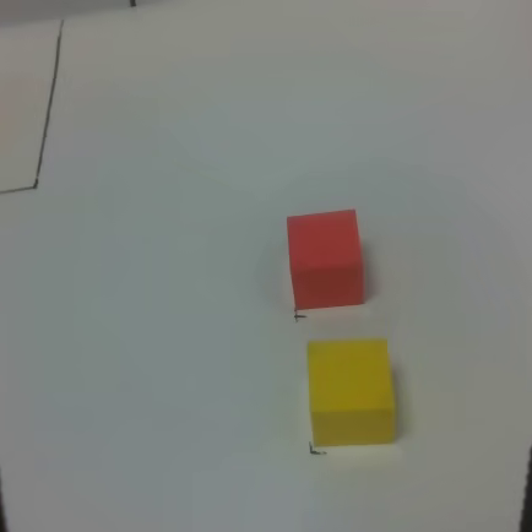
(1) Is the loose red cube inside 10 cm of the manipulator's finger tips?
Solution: Nope.
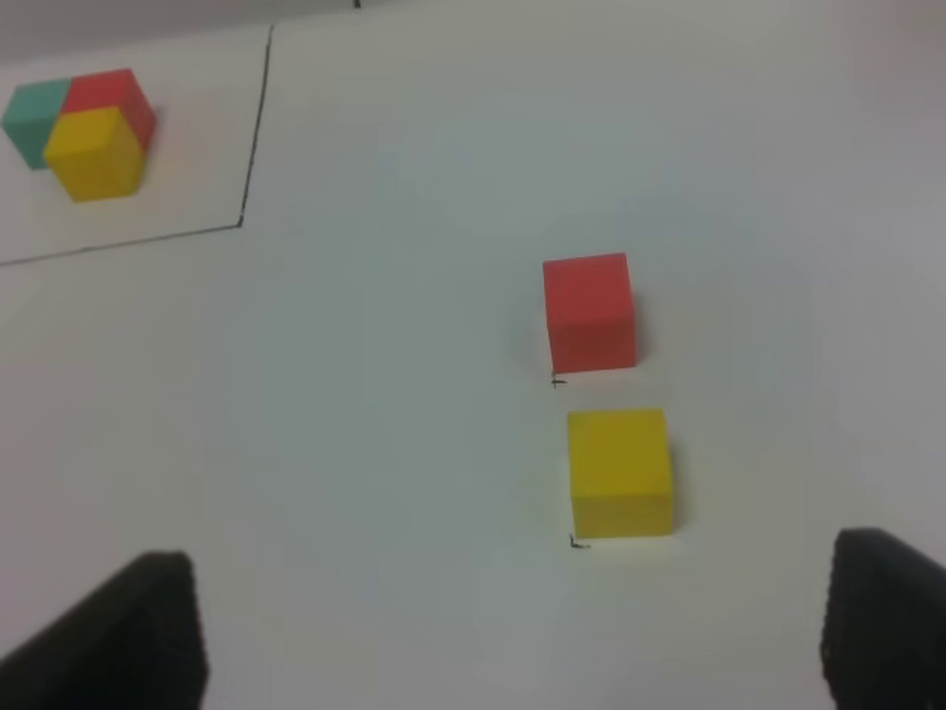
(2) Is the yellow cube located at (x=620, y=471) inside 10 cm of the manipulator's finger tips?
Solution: Nope.
